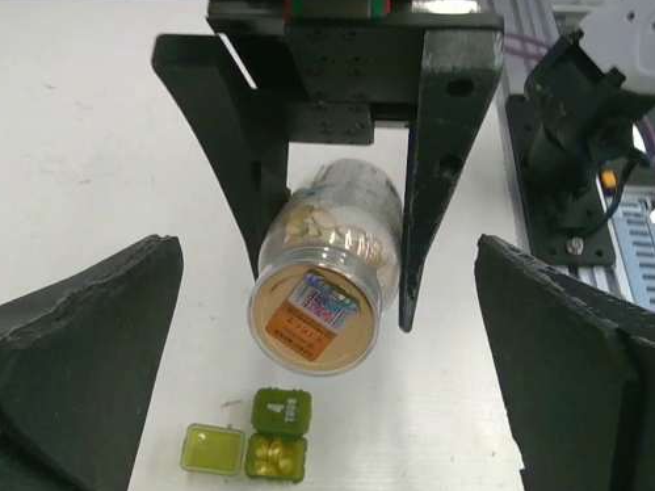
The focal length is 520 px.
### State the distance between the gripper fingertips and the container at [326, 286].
Around 0.4 inches.

